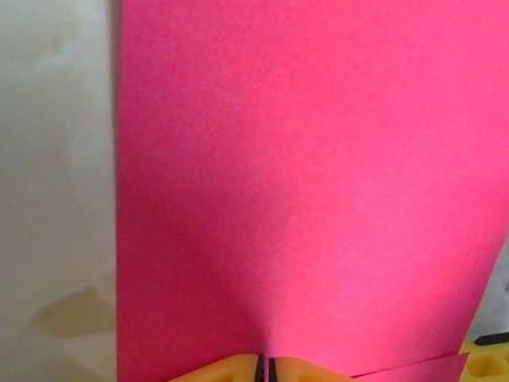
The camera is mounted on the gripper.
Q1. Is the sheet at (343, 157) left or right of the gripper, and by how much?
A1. Right 1.4 cm.

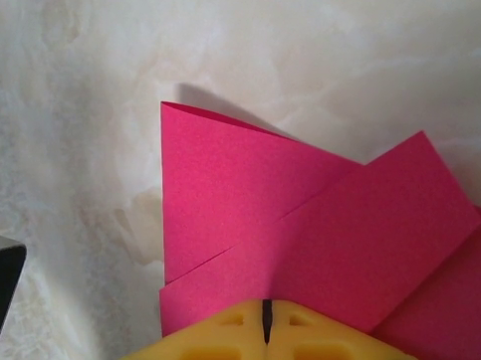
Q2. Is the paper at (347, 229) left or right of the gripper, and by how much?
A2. Right 1.4 cm.

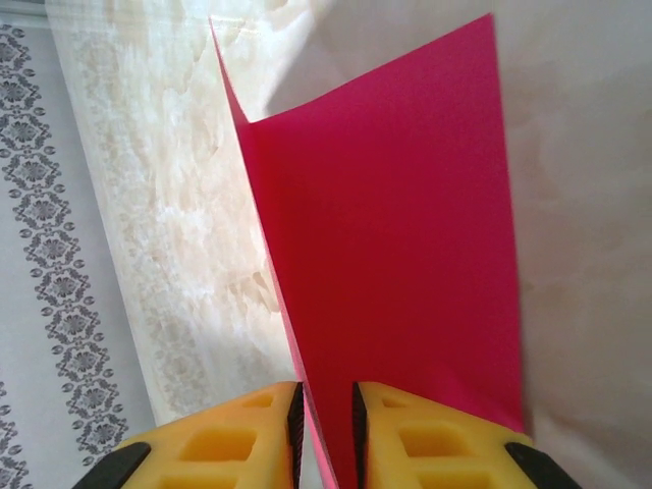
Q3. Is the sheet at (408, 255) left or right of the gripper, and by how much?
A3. Right 2.1 cm.

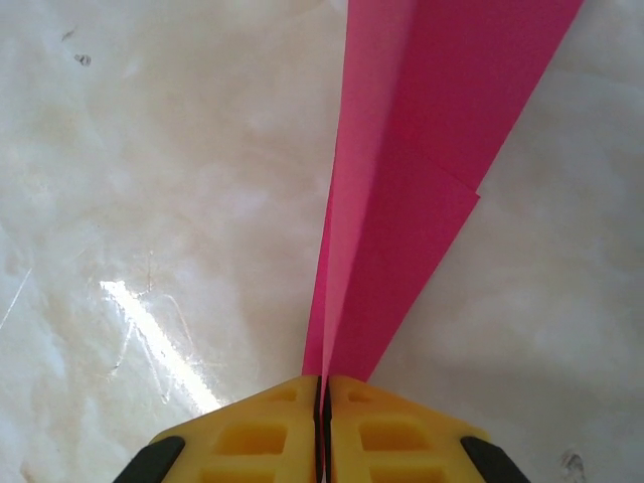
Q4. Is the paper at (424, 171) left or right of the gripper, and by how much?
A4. Right 2.8 cm.

